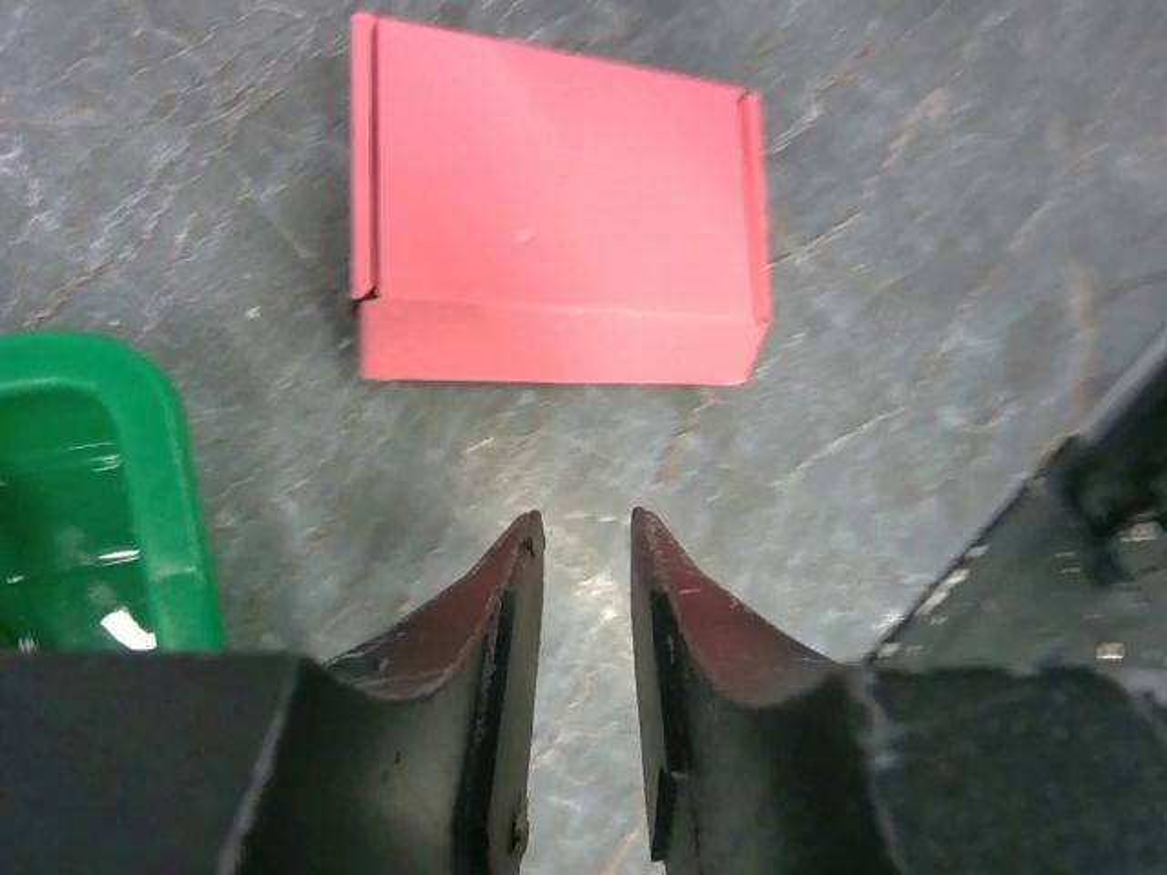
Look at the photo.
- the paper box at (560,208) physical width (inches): 5.1
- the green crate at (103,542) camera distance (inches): 7.2
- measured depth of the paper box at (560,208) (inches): 8.2
